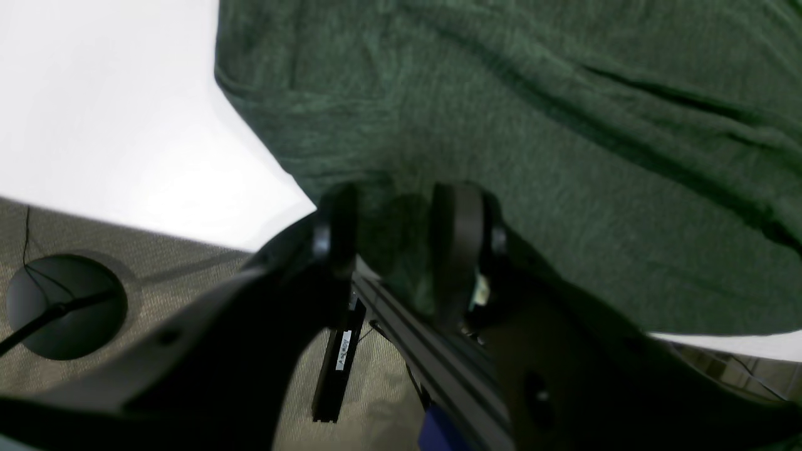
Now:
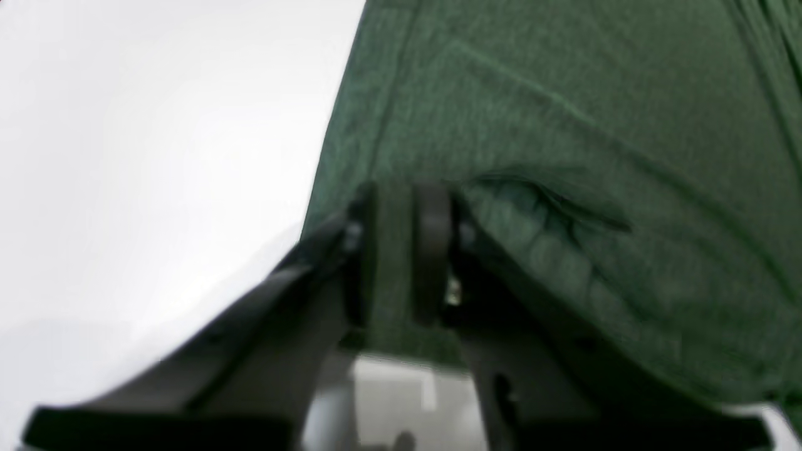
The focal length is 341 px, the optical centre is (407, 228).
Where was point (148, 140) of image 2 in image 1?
out of view
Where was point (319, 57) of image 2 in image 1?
out of view
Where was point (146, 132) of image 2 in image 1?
out of view
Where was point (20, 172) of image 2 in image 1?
out of view
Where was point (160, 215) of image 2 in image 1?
out of view
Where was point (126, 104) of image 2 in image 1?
out of view
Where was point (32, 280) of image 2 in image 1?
out of view
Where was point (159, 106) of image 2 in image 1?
out of view
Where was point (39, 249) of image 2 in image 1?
out of view
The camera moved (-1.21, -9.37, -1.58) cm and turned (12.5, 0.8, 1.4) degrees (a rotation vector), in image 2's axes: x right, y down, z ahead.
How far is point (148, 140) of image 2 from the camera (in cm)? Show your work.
Same point in image 1: out of view, so can't triangulate
Depth ~ 12.2 cm
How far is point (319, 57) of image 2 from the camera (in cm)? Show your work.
Same point in image 1: out of view, so can't triangulate
Depth ~ 14.6 cm
